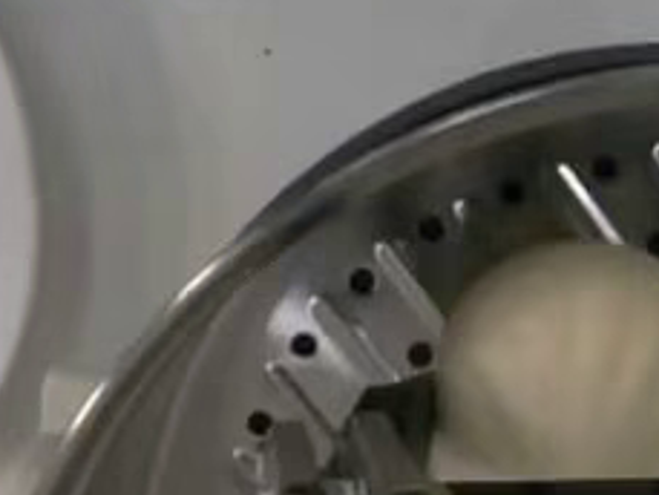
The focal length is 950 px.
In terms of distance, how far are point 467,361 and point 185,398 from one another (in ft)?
0.248

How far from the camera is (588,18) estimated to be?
0.367 m

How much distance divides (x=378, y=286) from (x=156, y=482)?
0.254 feet

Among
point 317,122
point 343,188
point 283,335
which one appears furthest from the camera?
point 317,122

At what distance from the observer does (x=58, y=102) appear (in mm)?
413

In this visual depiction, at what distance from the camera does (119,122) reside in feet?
1.349

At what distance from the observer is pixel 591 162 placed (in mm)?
234

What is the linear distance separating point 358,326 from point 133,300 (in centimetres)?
19.3

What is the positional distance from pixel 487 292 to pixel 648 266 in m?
0.042

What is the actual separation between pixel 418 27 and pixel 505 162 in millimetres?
158

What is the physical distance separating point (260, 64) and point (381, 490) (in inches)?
10.51

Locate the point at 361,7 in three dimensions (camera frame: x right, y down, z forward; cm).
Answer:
(1.3, -9.6, 38.3)

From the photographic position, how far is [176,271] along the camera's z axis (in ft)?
1.386

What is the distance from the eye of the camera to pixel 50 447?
0.233m

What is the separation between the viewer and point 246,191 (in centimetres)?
40.9

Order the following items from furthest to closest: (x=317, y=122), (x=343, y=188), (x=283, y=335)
(x=317, y=122) → (x=283, y=335) → (x=343, y=188)

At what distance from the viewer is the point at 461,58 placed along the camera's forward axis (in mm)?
380

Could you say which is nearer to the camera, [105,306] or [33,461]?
[33,461]

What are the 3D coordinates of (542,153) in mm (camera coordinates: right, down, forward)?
(54, -24, 235)

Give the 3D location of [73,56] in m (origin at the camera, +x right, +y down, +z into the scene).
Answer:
(-0.098, -0.077, 0.408)

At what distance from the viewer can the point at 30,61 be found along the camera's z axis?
0.411 m

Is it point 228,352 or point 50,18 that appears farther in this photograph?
point 50,18
